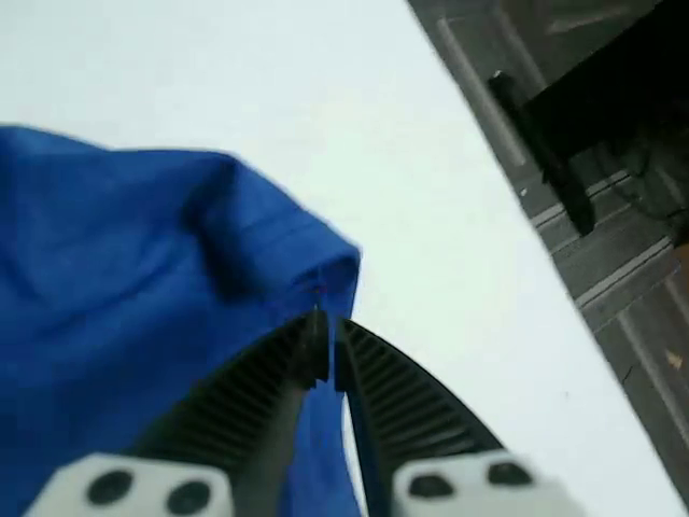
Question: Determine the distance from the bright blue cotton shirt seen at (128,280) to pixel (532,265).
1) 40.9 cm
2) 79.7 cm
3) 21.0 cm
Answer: 3

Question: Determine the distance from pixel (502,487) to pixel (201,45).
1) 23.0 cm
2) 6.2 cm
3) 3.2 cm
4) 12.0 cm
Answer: 1

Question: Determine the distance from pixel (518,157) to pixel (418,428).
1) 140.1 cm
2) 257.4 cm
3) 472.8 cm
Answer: 1

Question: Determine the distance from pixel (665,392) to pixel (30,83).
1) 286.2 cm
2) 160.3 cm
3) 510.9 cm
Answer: 2

